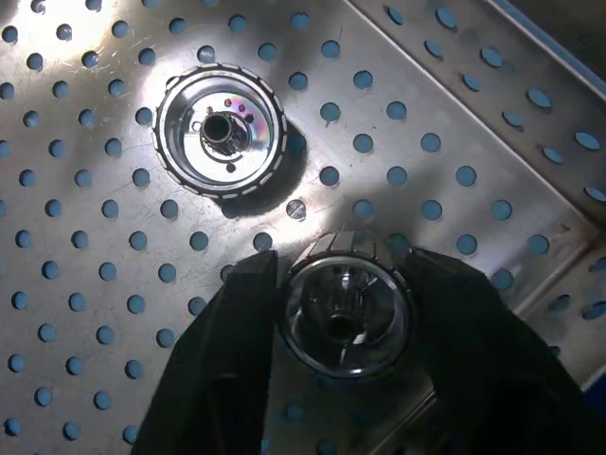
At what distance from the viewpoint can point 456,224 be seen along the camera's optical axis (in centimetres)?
11.1

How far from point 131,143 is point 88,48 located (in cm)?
3.8

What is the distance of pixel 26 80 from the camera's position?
0.423 ft

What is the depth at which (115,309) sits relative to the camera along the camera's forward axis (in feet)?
0.400

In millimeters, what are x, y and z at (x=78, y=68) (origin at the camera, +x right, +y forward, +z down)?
(-78, 127, -57)

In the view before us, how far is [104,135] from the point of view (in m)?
0.125

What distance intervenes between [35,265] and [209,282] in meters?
0.062

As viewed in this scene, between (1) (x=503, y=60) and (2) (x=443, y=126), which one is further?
(2) (x=443, y=126)

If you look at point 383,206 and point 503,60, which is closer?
point 503,60

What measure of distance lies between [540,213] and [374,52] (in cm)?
7.0

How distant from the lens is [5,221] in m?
0.127

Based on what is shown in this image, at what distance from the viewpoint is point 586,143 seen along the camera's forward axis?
0.090 m

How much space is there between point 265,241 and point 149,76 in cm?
6.9

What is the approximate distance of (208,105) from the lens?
0.106m

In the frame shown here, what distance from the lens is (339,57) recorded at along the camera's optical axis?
0.117m

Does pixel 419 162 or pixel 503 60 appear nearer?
pixel 503 60

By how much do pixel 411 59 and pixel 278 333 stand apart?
0.305 feet

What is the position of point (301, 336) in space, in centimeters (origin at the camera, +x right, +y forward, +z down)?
(-0.1, 10.1, 2.8)

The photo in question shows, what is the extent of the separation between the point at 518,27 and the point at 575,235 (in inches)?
2.43

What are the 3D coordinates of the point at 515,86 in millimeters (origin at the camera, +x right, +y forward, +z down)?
(54, 95, -37)

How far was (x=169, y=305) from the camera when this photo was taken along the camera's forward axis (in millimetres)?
120
